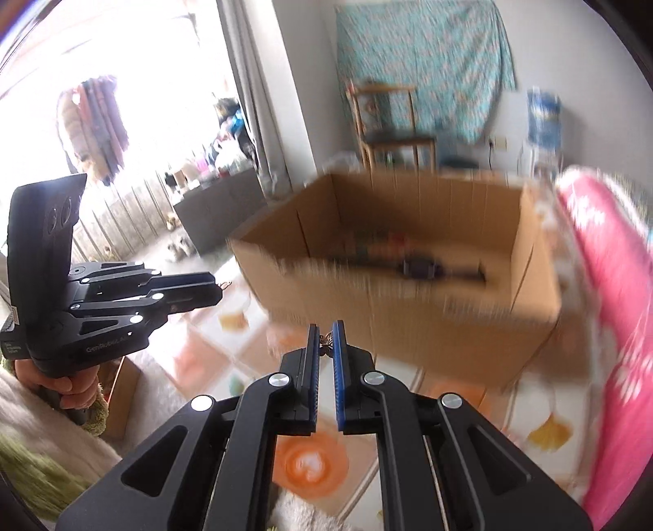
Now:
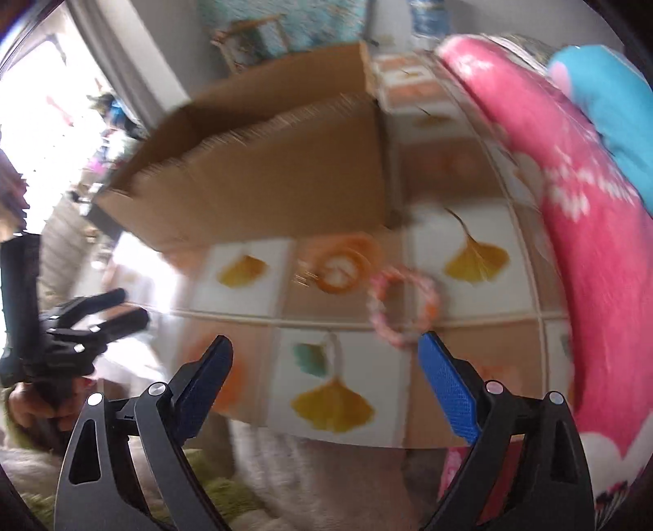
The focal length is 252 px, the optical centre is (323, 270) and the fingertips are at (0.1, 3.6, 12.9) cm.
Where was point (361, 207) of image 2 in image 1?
[494, 374]
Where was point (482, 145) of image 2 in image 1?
[584, 322]
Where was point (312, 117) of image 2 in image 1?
[510, 320]
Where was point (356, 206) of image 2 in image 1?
[491, 372]
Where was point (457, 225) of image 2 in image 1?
[547, 399]
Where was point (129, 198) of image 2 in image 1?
[279, 272]
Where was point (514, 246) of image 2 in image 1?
[578, 425]
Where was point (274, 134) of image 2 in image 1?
[473, 316]
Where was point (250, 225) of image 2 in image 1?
[394, 349]
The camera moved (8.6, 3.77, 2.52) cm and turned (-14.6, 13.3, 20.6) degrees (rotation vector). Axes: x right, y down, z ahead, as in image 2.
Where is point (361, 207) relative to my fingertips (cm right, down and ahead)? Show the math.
Match in image 1: (494, 374)
Lens distortion: too large to triangulate
Estimated depth ≈ 17.4 cm
Right of the camera ≈ 2.7 cm
Down from the camera ≈ -4.5 cm
From the fingertips = (right, down, depth) − fingertips = (2.7, -4.5, 17.4) − (0.1, 3.6, 12.9) = (2.6, -8.1, 4.5) cm
Between the fingers? no
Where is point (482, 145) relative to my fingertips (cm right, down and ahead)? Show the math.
Match in image 1: (584, 322)
Lens distortion: too large to triangulate
Estimated depth ≈ 20.3 cm
Right of the camera ≈ 16.8 cm
Down from the camera ≈ -13.3 cm
From the fingertips = (right, down, depth) − fingertips = (16.8, -13.3, 20.3) − (0.1, 3.6, 12.9) = (16.7, -16.9, 7.4) cm
Between the fingers? no
